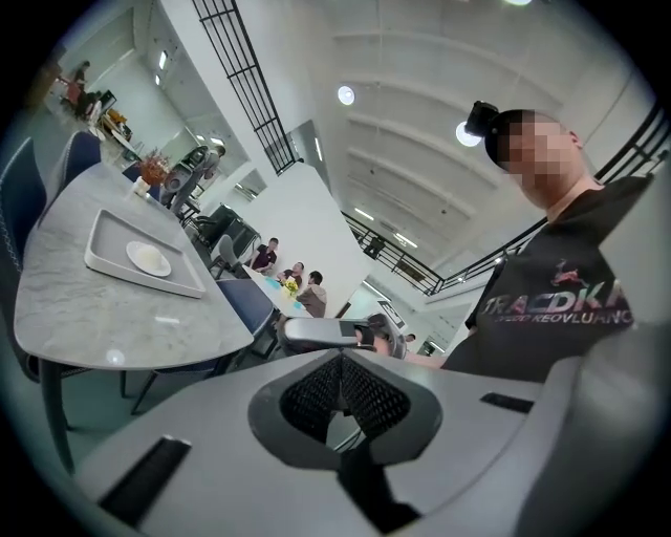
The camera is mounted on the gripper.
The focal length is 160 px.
Operator: Which object lies further away from the lens, the surface at x=238, y=254 or the surface at x=453, y=238?
Robot: The surface at x=453, y=238
Operator: I need to know if the surface at x=391, y=276 is closer than 2.4 m to the camera.
Robot: No
Operator: Would you say the surface at x=352, y=252 lies more than 5 m from where the camera is?
Robot: No
Operator: Which of the surface at x=195, y=267 and the surface at x=275, y=252 is at the greater distance from the camera?
Robot: The surface at x=275, y=252
Operator: Please report the distance between the lens and the surface at x=204, y=218.
Robot: About 2.42 m
Operator: dist the surface at x=453, y=238 to the surface at x=352, y=252?
Robot: About 4.19 m
